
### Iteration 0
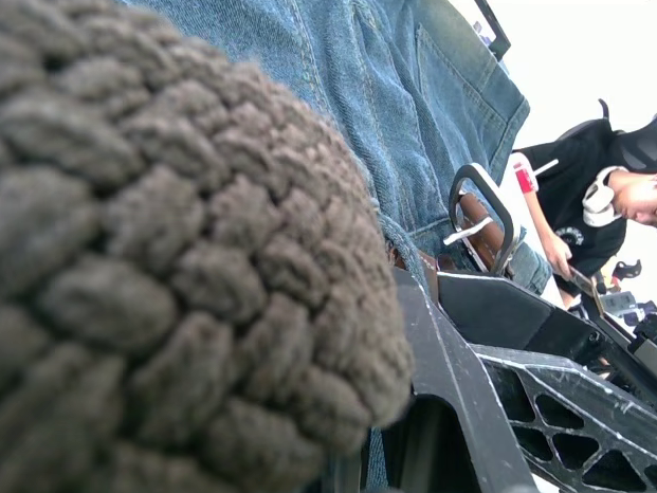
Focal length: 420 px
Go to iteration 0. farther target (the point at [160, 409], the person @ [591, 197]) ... the person @ [591, 197]
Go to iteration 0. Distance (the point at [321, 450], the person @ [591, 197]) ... 1.390 meters

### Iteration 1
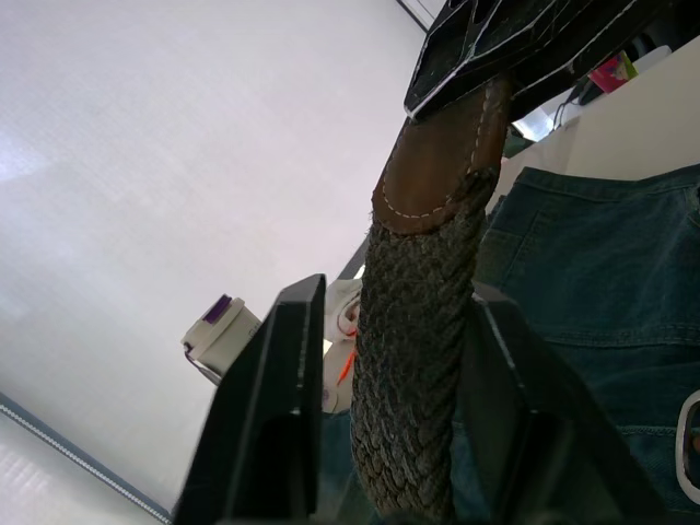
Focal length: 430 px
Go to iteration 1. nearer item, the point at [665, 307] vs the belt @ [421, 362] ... the belt @ [421, 362]
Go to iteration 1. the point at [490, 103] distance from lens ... 0.088 meters
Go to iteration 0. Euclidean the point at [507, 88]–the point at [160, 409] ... 0.427 meters
